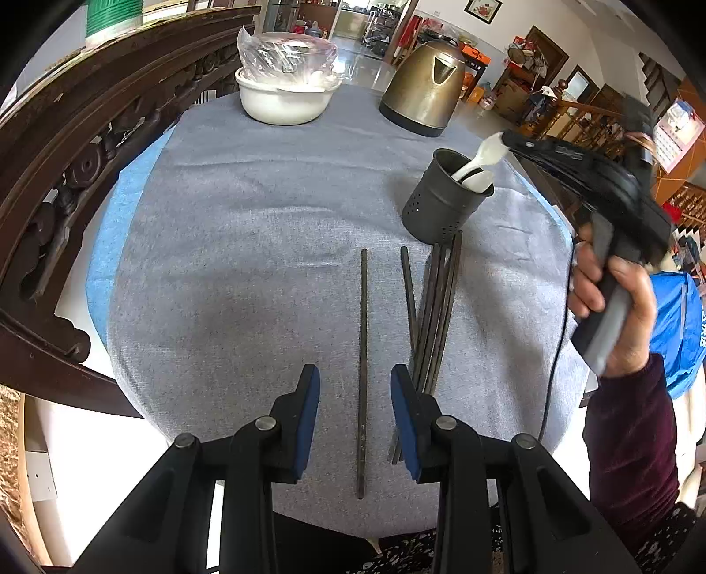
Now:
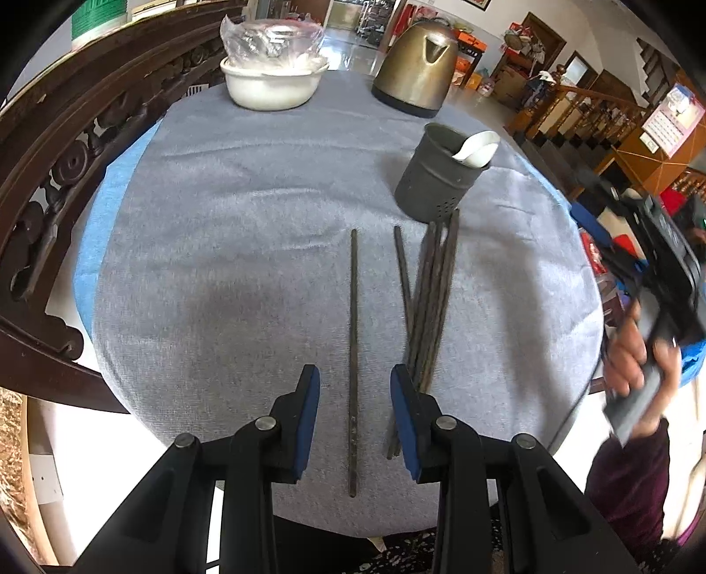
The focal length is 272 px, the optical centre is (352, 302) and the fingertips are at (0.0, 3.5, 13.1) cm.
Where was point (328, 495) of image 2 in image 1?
[338, 498]
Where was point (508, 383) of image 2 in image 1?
[503, 395]
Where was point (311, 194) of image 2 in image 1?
[324, 214]
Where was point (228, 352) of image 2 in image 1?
[245, 363]
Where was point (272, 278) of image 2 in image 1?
[287, 294]
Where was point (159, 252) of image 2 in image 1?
[175, 263]
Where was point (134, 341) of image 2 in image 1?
[151, 349]
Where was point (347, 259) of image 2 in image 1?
[358, 277]
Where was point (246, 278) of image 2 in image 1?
[262, 293]
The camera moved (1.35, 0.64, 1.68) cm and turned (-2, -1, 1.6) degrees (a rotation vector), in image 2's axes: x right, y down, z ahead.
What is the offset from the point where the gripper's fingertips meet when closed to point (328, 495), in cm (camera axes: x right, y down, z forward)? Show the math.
In image 1: (338, 498)
Lens distortion: too large to triangulate
Depth ≈ 16.5 cm
Right of the camera ≈ -1.7 cm
Down from the camera ≈ 14.4 cm
Offset = (right, down, depth) - fingertips = (-1.7, 14.4, 16.5) - (0.0, 3.5, 13.1) = (-1.7, 10.9, 3.4) cm
Would closing now pinch that exact spot? no
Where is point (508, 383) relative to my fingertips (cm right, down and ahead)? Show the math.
In image 1: (503, 395)
Lens distortion: too large to triangulate
Depth ≈ 24.3 cm
Right of the camera ≈ 16.6 cm
Down from the camera ≈ 8.5 cm
Offset = (right, down, depth) - fingertips = (16.6, 8.5, 24.3) - (0.0, 3.5, 13.1) = (16.6, 5.0, 11.2) cm
Would closing now pinch that exact spot? no
